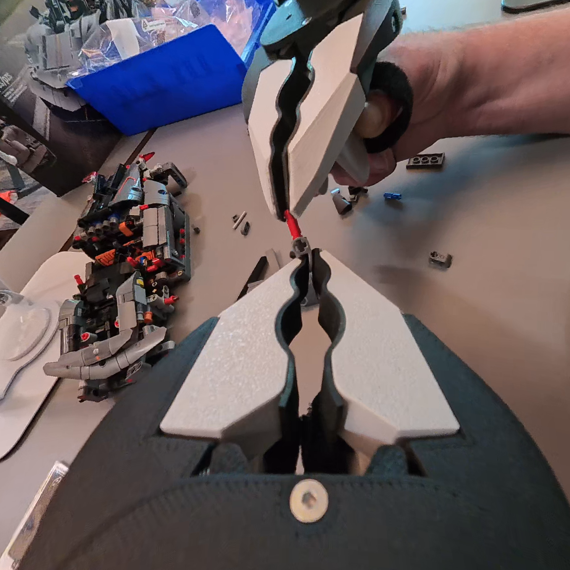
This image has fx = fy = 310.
What's the camera's distance to the thin red axle seen at x=293, y=225?
a. 3.6 in
b. 5.3 in
Answer: b.
If I'm looking through this camera, how far away is the grey bench seen at x=501, y=318?
a. 30.9 in
b. 11.9 in
c. 7.4 in
d. 19.2 in
Answer: c.
Estimate, in the real 3D scene, the distance from the blue pin seen at x=392, y=195 to the grey bench seen at x=501, y=318.
a. 5.4 in
b. 8.0 in
Answer: a.
depth from camera for the blue pin seen at x=392, y=195
a. 49.4 in
b. 10.5 in
c. 22.8 in
d. 106.9 in
Answer: b.
Which is at less depth: the half-built lego model seen at x=131, y=258 or the blue bin seen at x=167, y=80?
a. the half-built lego model
b. the blue bin
Answer: a.
